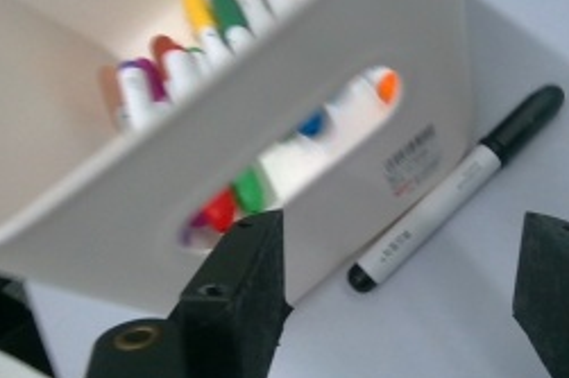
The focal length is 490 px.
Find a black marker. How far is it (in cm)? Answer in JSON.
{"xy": [456, 186], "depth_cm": 22.3}
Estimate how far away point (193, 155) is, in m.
0.121
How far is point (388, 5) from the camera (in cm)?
12.6
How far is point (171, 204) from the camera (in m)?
0.130
